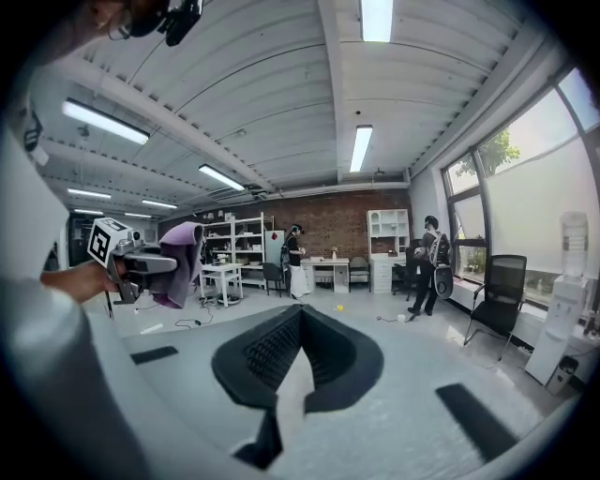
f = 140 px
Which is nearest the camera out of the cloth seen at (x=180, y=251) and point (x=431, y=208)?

The cloth seen at (x=180, y=251).

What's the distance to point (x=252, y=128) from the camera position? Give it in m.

Roughly 1.731 meters.

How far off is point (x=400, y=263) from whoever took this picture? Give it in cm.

Roughly 274.0 centimeters.

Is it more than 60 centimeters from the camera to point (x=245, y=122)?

Yes.

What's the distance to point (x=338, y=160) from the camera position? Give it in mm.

Roughly 2430 millimeters.

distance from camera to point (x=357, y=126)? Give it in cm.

Roughly 137.8 centimeters.

